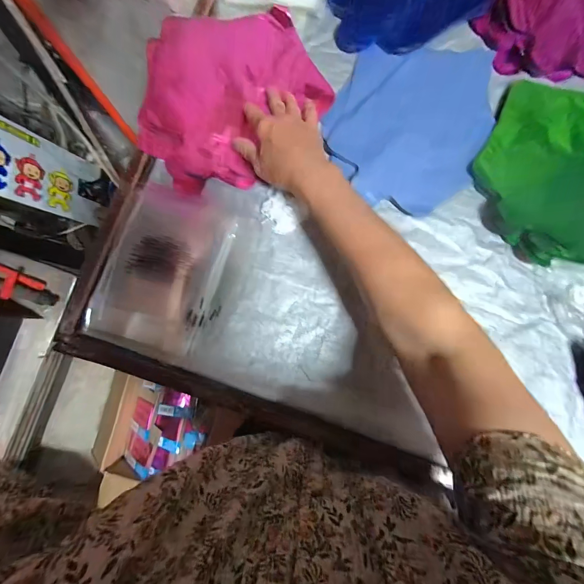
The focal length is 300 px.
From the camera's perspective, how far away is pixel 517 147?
0.408 m

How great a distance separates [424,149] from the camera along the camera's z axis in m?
0.418

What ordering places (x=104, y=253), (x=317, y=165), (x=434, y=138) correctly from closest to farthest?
(x=317, y=165), (x=104, y=253), (x=434, y=138)

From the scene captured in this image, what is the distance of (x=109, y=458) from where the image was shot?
882 mm

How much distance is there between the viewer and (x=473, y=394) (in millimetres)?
225

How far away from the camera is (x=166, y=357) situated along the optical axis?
368 millimetres

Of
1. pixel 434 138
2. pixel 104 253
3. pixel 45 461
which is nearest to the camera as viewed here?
pixel 104 253

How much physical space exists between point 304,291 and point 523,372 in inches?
11.59

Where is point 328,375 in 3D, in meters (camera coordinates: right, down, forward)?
(0.045, 0.102, 0.369)

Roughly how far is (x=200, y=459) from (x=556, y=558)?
0.793 feet

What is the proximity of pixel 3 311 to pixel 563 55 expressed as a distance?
1517mm

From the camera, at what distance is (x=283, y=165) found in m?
0.329

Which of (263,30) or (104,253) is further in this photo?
(263,30)

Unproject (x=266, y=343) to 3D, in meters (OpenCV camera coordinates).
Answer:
(-0.032, 0.064, 0.378)

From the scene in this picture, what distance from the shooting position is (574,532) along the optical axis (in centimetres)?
15.7

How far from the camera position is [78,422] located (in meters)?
1.066

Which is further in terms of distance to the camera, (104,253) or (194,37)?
(194,37)

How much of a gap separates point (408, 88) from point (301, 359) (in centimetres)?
40.9

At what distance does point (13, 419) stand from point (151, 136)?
1049 mm

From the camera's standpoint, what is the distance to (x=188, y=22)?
422mm

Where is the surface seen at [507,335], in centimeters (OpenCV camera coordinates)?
(27.6, 5.6, 38.6)

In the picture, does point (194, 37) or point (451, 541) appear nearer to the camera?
point (451, 541)

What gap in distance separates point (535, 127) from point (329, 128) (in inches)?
11.15
